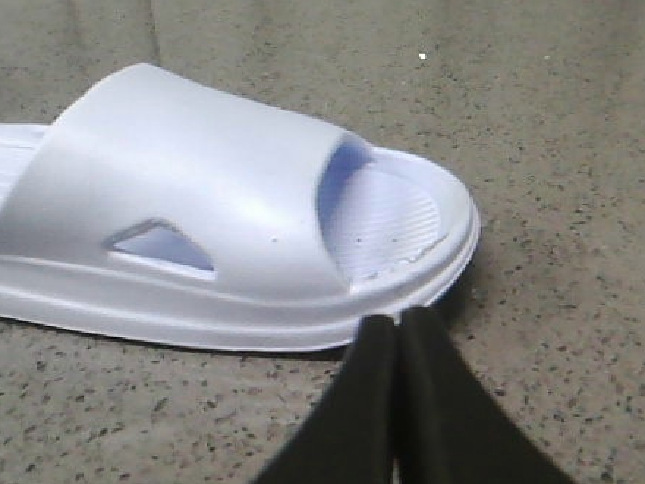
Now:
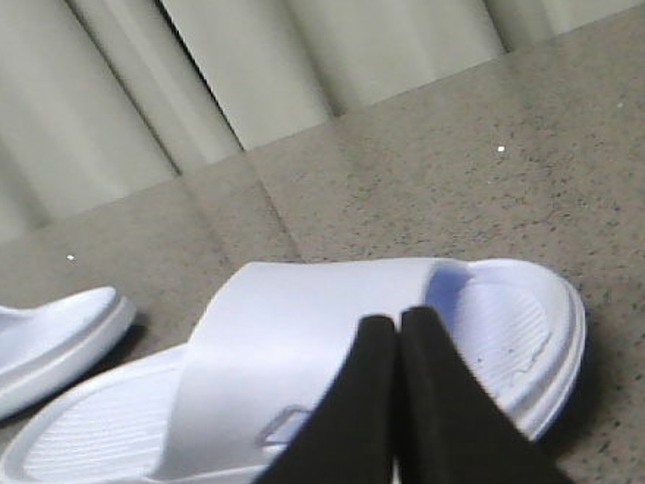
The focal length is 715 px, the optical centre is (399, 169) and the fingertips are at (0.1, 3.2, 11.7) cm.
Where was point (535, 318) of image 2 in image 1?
[428, 218]
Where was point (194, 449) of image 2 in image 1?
[26, 231]
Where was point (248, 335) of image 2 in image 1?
[128, 132]
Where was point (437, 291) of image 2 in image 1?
[338, 161]
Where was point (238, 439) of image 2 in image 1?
[82, 235]
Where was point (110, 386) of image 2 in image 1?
out of view
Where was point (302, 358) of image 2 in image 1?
[187, 176]
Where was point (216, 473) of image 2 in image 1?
[44, 261]
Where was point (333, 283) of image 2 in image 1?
[234, 116]
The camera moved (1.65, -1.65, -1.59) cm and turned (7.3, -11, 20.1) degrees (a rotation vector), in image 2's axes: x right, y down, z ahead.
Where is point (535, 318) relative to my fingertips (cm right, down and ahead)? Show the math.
Match in image 1: (428, 218)
Lens distortion: small
Corrected for the turn = (428, 218) rotated by (-7.3, 11, -20.1) degrees = (600, 274)
Parallax in x = 600 − 535 = 65 px
Pixels from centre = 600 − 399 = 201 px
Depth = (focal length × move right − pixels from centre × move ahead) / parallax = (715 × 1.65 − 201 × (-1.59)) / 65 = (1179.75 − (-319.59)) / 65 = 1499.34 / 65 = 23.1 cm
Right of the camera = (x − centre x) × depth / focal length = (535 − 399) × 23.1 / 715 = 4.4 cm
Down from the camera = (y − centre y) × depth / focal length = (318 − 169) × 23.1 / 715 = 4.8 cm
From the fingertips = (right, down, depth) − fingertips = (4.4, 4.8, 23.1) − (0.1, 3.2, 11.7) = (4.3, 1.6, 11.4) cm
Is that point where the fingertips would close? no
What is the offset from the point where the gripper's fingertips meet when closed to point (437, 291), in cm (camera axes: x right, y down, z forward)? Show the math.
Match in image 1: (338, 161)
Lens distortion: small
Corrected for the turn = (338, 161) rotated by (-7.3, 11, -20.1) degrees = (490, 249)
Parallax in x = 490 − 437 = 53 px
Pixels from centre = 490 − 399 = 91 px
Depth = (focal length × move right − pixels from centre × move ahead) / parallax = (715 × 1.65 − 91 × (-1.59)) / 53 = (1179.75 − (-144.69)) / 53 = 1324.44 / 53 = 25.0 cm
Right of the camera = (x − centre x) × depth / focal length = (437 − 399) × 25.0 / 715 = 1.3 cm
Down from the camera = (y − centre y) × depth / focal length = (291 − 169) × 25.0 / 715 = 4.3 cm
From the fingertips = (right, down, depth) − fingertips = (1.3, 4.3, 25.0) − (0.1, 3.2, 11.7) = (1.2, 1.1, 13.3) cm
Is that point where the fingertips would close? no
